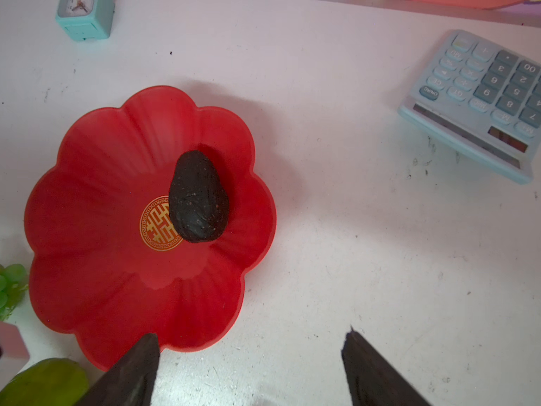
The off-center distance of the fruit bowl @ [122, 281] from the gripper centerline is 5.8 inches left.
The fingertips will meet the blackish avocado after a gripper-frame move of 2.1 inches left, 0.1 inches up and 5.5 inches forward.
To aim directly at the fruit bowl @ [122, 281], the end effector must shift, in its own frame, down.
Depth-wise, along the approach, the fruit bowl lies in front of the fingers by 5.5 inches.
